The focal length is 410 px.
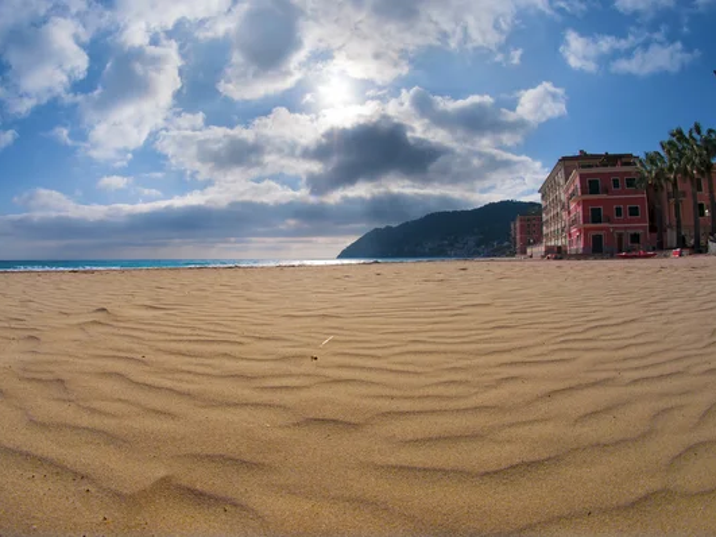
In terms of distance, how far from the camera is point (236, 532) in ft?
4.21

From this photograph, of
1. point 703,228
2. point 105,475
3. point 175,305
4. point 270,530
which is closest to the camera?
point 270,530

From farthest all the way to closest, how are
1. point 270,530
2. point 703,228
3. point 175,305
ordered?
point 703,228 > point 175,305 > point 270,530

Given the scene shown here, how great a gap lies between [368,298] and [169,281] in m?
5.55

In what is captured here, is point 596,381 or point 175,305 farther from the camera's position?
point 175,305

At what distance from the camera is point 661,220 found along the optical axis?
4541 centimetres

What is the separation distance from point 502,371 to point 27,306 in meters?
5.62

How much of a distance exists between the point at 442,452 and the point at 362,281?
6797 mm

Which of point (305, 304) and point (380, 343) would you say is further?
point (305, 304)

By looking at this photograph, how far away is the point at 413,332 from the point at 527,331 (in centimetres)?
102

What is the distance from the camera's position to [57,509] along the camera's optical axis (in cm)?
135

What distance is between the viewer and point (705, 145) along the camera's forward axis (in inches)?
1320

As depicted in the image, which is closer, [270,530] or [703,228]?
[270,530]

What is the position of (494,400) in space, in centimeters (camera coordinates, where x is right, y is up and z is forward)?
(72, -70, 219)

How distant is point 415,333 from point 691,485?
2159 mm

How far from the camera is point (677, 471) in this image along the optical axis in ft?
5.28

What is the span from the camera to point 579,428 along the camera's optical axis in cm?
191

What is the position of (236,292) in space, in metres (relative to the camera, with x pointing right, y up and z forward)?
(-1.97, -0.39, 6.57)

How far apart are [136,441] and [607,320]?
4.13 meters

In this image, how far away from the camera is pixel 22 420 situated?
1.93 meters

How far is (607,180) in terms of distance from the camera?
140 ft

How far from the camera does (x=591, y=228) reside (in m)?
42.9

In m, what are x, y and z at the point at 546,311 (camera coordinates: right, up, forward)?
(2.08, -0.47, 4.57)
